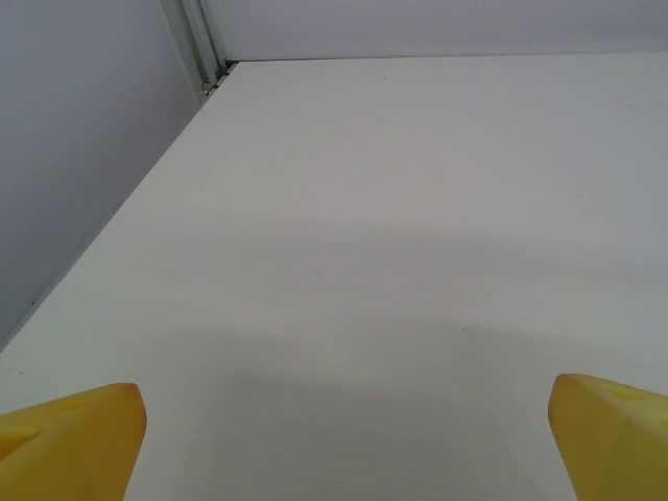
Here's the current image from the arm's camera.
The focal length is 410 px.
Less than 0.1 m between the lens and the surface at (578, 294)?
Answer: nope
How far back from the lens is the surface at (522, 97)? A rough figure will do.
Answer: 32 cm
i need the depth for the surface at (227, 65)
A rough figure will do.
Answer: 46 cm
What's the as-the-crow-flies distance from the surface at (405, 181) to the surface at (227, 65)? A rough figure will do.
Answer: 30 cm
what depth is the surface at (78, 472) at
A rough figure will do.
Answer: 7 cm
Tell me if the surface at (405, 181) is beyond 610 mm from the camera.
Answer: nope
